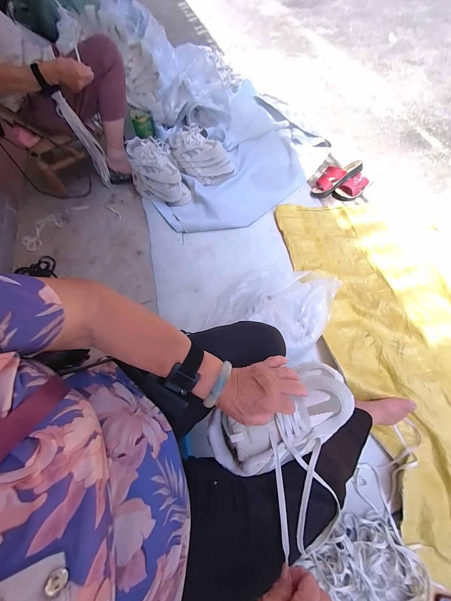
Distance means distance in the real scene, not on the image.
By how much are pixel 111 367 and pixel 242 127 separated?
141.4cm

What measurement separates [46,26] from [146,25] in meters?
0.996

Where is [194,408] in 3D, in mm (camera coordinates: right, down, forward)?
(-52, 178, 401)

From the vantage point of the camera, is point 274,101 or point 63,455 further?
point 274,101

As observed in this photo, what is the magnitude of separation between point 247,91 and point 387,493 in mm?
1935

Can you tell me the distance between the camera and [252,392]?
1.044ft

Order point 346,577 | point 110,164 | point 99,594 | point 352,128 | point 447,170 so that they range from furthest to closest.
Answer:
point 352,128
point 447,170
point 110,164
point 346,577
point 99,594

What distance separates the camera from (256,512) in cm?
33.3

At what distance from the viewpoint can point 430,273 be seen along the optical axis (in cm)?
93.5

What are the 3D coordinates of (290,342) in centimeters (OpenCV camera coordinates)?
(17.3, 11.2, 64.7)

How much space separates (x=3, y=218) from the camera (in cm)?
102.0

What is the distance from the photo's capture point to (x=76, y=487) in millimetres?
184

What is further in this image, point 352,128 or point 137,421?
point 352,128

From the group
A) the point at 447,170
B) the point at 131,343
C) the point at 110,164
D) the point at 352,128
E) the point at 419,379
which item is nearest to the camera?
the point at 131,343

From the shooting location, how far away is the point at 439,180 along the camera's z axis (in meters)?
1.183

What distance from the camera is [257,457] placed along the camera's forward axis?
348mm

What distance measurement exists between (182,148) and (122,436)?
3.636ft

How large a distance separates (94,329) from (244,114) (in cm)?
154.4

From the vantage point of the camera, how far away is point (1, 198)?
1.032 m

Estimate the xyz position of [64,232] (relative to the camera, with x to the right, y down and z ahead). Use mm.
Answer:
(-725, -307, 1091)

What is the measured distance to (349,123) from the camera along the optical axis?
140.8 cm

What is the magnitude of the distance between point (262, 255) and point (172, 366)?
72.8cm

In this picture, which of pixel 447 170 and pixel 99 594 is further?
pixel 447 170
